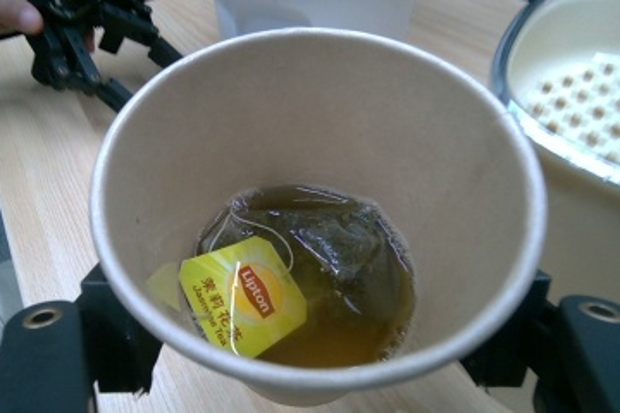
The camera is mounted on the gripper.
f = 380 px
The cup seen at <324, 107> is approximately 7.4 cm in width.
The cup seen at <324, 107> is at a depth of 9.7 cm.
